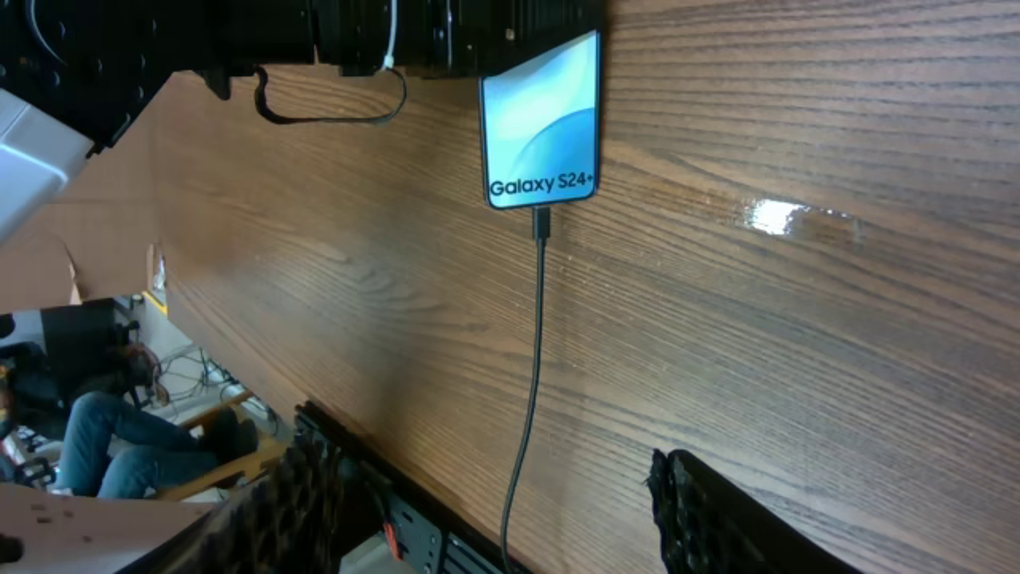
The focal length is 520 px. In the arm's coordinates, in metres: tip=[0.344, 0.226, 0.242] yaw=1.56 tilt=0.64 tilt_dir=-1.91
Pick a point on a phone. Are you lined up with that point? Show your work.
Phone: at (539, 98)
Where the gripper would land if it went straight down: (761, 265)
Offset right in the picture: about -0.126 m
Offset up in the picture: about 0.093 m
Picture right, in the arm's axes = (cos(yaw), sin(yaw)) = (cos(1.56), sin(1.56)) = (0.011, 1.000)
Picture up, in the arm's axes = (-sin(yaw), cos(yaw)) = (-1.000, 0.011)
Move = offset right * picture right + offset up * picture up = -0.126 * (0.011, 1.000) + 0.093 * (-1.000, 0.011) = (-0.094, -0.125) m
New position = tip + move = (0.344, 0.226) + (-0.094, -0.125) = (0.250, 0.101) m
Distance to move = sqrt((-0.094)^2 + (-0.125)^2) = 0.156 m
Lined up (within 0.02 m)? 0.156 >= 0.02, so no
